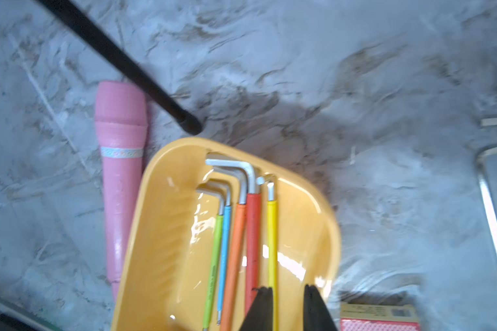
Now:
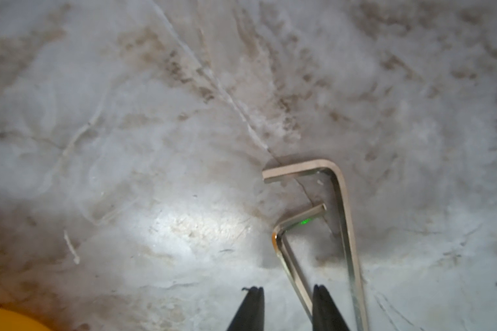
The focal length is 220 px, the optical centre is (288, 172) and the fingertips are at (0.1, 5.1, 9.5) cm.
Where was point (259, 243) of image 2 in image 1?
[464, 165]
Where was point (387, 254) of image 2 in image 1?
out of view
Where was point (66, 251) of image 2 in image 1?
[348, 156]
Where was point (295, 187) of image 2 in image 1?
[494, 133]
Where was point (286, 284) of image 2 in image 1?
[476, 197]
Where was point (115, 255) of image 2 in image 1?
[375, 162]
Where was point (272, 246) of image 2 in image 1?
[472, 168]
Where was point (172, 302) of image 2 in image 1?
[396, 199]
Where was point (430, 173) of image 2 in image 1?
out of view
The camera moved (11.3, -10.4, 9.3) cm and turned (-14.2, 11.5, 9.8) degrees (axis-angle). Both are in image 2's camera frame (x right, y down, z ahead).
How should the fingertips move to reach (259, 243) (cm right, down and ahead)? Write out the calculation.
Same point in image 1: (464, 165)
Lens distortion: small
Corrected for the turn = (464, 165) rotated by (14.2, -11.5, -9.8) degrees = (400, 89)
Shift in y = 89 - 243 = -154 px
Pixels from centre = 89 - 172 = -83 px
Depth = (focal length × move down - pixels from centre × move ahead) / shift = (220 × (-10.4) - (-83) × 9.3) / (-154) = (-2288 - (-771.9)) / (-154) = -1516.1 / (-154) = 9.8 cm
Right of the camera ≈ -1.3 cm
Down from the camera ≈ 3.0 cm
Offset = (right, down, depth) - fingertips = (-1.3, 3.0, 9.8) - (0.1, 5.1, 9.5) = (-1.4, -2.1, 0.3) cm
Is that point where the fingertips would close? maybe
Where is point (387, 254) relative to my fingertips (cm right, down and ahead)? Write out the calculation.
Same point in image 1: out of view, so can't triangulate
Depth ≈ 10.4 cm
Right of the camera ≈ 4.7 cm
Down from the camera ≈ 3.6 cm
Offset = (right, down, depth) - fingertips = (4.7, 3.6, 10.4) - (0.1, 5.1, 9.5) = (4.6, -1.5, 0.9) cm
Is that point where the fingertips would close? maybe
